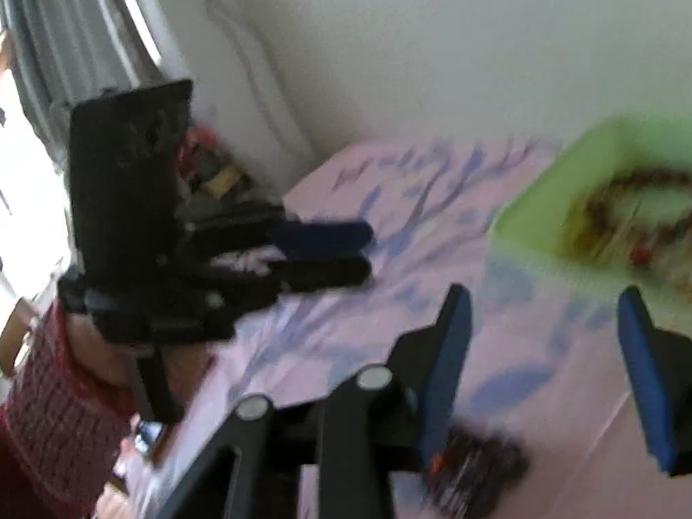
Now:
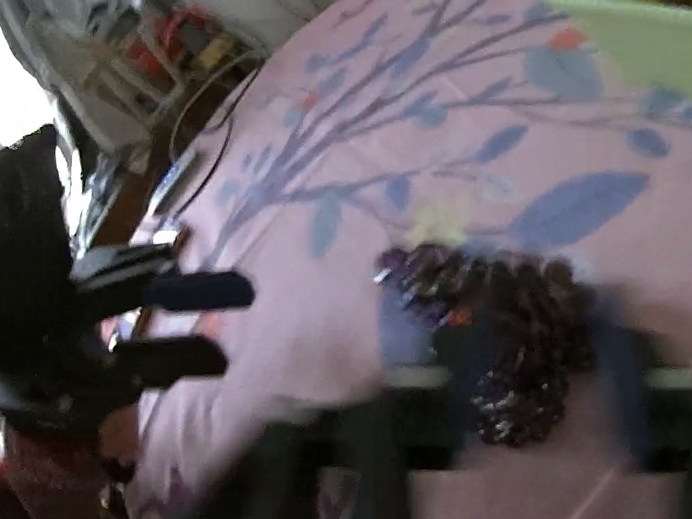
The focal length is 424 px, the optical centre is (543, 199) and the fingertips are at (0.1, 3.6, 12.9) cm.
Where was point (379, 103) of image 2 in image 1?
[376, 283]
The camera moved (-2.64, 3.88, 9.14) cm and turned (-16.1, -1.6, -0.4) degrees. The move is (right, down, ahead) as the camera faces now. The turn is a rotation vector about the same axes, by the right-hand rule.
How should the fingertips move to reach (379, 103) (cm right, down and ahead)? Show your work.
Same point in image 1: (376, 283)
Lens distortion: too large to triangulate
Depth by eye ~ 26.8 cm
Right of the camera ~ -11.2 cm
Down from the camera ~ -6.6 cm
Offset = (right, down, depth) - fingertips = (-11.2, -6.6, 26.8) - (0.1, 3.6, 12.9) = (-11.3, -10.2, 13.9) cm
If I closed now, would that point be between the fingertips? no
